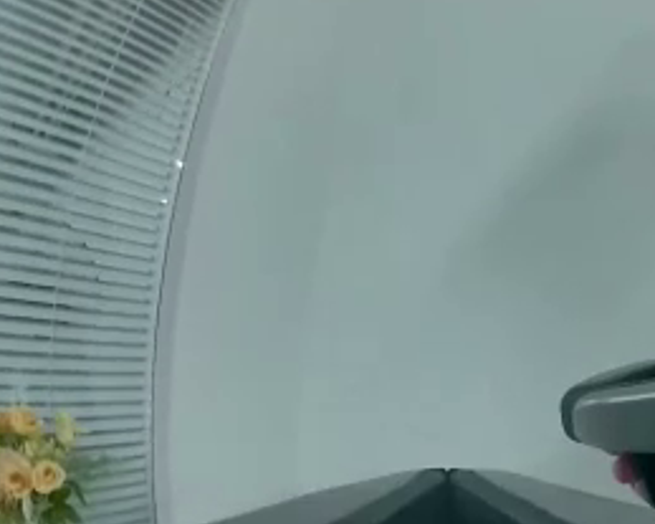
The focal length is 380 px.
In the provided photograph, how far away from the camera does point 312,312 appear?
32.16 inches

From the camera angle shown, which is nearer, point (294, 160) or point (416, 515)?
point (416, 515)

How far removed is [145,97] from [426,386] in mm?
672

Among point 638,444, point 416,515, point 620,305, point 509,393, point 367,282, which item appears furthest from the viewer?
point 367,282

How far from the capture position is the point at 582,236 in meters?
0.44

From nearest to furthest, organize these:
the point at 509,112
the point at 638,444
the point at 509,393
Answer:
the point at 638,444
the point at 509,393
the point at 509,112

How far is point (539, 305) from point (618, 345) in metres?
0.12

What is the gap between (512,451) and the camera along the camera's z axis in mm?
465

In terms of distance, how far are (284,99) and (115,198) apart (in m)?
0.38

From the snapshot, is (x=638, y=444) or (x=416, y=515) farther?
(x=638, y=444)

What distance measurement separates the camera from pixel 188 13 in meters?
0.68

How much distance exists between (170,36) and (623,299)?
85.4cm

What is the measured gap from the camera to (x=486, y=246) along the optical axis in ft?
1.81

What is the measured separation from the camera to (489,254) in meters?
0.55

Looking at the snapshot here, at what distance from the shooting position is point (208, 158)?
70.6 cm

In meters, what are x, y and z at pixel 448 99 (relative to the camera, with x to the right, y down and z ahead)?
(0.210, -0.306, 0.657)

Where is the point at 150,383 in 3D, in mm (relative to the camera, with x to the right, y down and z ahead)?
(-299, 192, 628)

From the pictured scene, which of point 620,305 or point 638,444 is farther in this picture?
point 620,305

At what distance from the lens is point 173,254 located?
2.183 feet

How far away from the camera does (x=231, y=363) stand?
0.71m

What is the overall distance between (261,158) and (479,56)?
0.46 meters

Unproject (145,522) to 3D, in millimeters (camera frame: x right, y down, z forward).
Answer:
(-338, 426, 585)

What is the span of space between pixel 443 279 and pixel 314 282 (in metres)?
0.31
